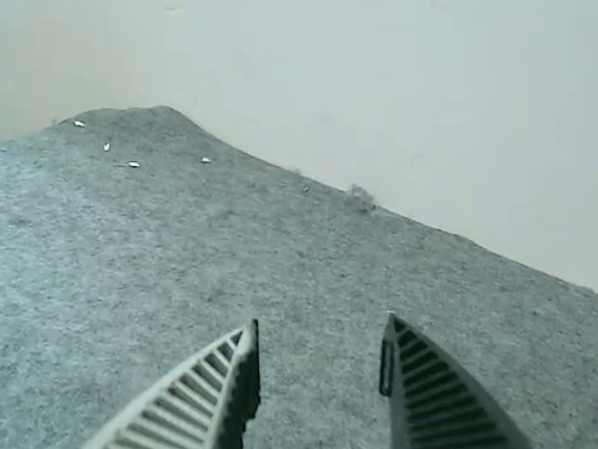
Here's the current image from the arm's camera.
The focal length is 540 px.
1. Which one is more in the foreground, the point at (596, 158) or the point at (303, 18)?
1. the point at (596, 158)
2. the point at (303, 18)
1. the point at (596, 158)
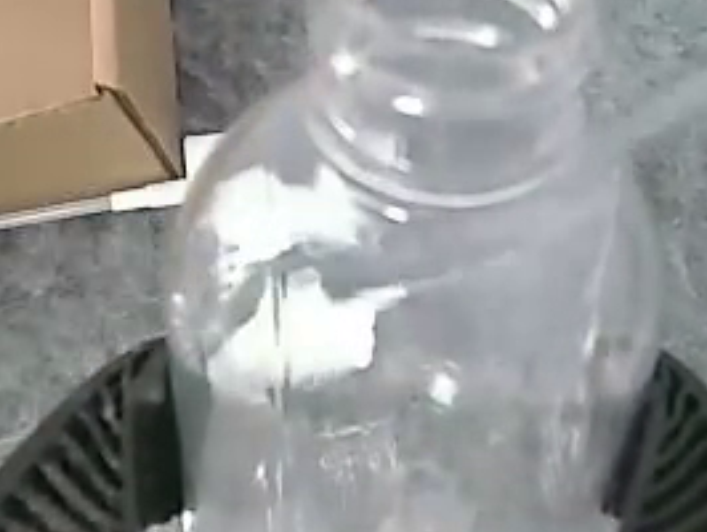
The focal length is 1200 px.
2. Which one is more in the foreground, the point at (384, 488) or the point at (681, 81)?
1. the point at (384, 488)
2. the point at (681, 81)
1. the point at (384, 488)
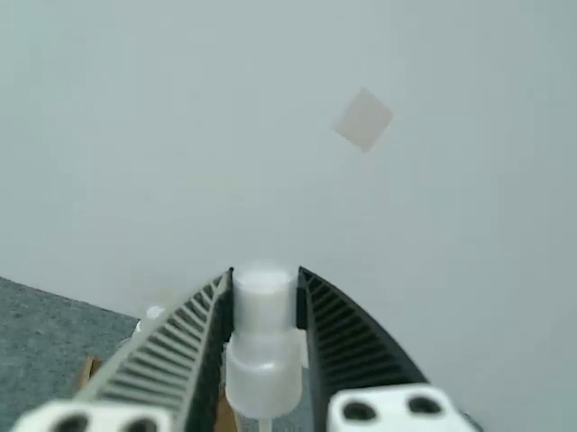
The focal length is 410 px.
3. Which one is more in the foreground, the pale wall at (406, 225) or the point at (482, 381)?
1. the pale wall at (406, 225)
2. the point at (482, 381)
1. the pale wall at (406, 225)
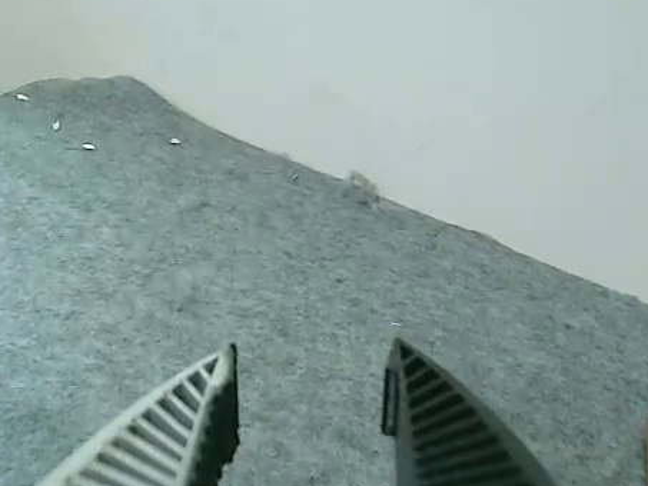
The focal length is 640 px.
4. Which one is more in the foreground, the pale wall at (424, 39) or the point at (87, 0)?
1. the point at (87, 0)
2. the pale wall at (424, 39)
2. the pale wall at (424, 39)
